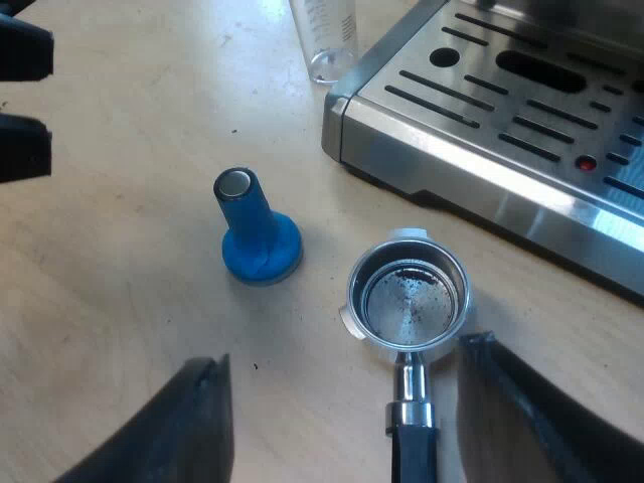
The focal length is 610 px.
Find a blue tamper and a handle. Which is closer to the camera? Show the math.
Blue tamper: at (263, 240), depth ≈ 36.6 cm
Handle: at (415, 442), depth ≈ 28.3 cm
Compare the depths: 28.3 < 36.6
Closer to the camera: handle
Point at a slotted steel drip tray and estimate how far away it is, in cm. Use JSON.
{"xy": [501, 115], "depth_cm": 35.7}
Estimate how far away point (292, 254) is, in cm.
37.7
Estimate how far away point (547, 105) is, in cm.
35.6
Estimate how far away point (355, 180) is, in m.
0.420
